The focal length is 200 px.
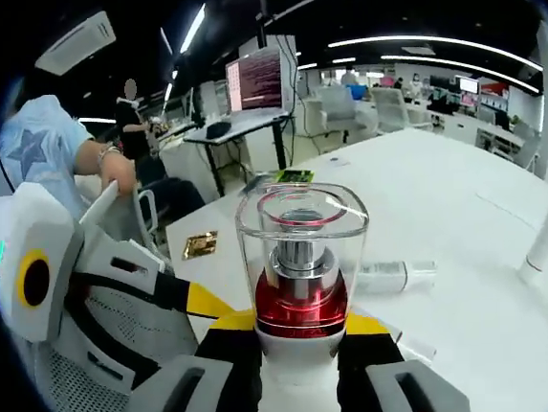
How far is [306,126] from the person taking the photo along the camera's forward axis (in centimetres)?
324.7

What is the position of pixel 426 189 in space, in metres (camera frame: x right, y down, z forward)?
(0.320, -0.042, 0.343)

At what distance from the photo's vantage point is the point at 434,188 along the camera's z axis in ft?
1.114

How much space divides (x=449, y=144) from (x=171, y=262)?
3.366 ft

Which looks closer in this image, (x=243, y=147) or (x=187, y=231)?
(x=187, y=231)

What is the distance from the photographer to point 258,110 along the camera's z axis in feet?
2.045

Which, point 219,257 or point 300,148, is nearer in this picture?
point 219,257

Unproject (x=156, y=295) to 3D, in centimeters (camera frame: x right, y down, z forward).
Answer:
(-7.6, 5.3, 10.2)

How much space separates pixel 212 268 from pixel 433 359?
0.298 m

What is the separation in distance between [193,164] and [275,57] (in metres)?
1.261

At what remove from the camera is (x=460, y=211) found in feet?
0.856

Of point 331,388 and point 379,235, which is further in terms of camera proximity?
point 379,235

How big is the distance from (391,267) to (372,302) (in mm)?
43

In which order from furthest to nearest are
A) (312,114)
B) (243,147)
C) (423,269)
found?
(312,114), (243,147), (423,269)

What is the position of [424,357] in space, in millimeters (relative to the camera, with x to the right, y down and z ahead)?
(118, 122, 94)

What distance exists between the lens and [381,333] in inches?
2.70

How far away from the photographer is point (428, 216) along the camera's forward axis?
0.273 metres

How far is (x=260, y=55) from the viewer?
0.528 meters

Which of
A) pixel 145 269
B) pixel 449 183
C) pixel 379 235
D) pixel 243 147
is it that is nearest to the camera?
pixel 145 269

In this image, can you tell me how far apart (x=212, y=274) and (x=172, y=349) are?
122 millimetres

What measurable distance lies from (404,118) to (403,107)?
9.8 centimetres

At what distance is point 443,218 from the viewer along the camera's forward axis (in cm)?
25.7

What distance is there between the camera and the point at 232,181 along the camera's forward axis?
7.041 feet
